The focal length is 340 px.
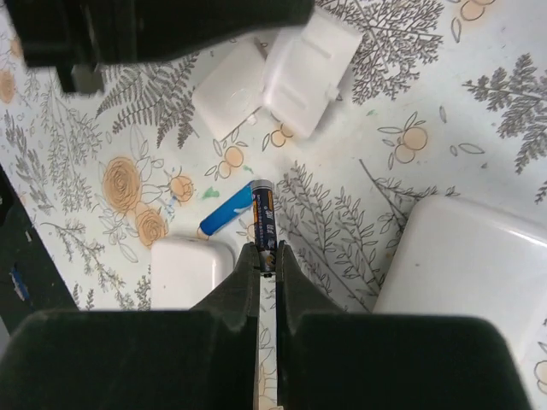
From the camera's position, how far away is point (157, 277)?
0.657 ft

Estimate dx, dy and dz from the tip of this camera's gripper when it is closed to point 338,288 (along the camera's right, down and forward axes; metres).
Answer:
(0.034, 0.020, 0.017)

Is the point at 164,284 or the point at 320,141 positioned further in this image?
the point at 164,284

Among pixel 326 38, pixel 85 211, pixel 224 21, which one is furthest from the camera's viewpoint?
pixel 85 211

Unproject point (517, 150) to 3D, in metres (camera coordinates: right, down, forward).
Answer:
(0.093, -0.022, 0.127)

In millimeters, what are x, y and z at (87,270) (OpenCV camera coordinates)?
(-147, 49, 264)

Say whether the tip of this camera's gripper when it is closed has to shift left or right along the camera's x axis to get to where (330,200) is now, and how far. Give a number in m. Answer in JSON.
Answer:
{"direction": "right", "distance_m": 0.029}

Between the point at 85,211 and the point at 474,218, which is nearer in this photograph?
the point at 474,218

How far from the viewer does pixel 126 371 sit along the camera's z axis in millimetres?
31

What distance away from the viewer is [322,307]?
0.262 feet

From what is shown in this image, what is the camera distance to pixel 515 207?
12.9cm

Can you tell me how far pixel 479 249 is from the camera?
0.121m

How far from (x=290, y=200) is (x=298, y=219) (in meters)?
0.011

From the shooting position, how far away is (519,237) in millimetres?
115

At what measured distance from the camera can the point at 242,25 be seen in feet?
0.399

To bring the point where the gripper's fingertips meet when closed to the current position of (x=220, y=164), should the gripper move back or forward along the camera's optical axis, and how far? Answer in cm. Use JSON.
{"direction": "forward", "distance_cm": 4.5}

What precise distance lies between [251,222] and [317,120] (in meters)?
0.068

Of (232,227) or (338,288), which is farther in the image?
(232,227)

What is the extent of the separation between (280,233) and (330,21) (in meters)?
0.101

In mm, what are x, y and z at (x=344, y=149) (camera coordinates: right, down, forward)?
(33, -28, 159)

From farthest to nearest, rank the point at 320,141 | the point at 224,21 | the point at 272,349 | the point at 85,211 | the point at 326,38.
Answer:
the point at 85,211 → the point at 272,349 → the point at 320,141 → the point at 326,38 → the point at 224,21

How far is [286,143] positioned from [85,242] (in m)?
0.189

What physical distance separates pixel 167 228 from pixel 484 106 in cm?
18.3

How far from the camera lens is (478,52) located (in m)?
0.131

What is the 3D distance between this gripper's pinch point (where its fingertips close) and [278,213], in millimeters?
34

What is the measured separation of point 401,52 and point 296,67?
46 millimetres

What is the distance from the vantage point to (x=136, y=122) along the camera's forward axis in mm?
224
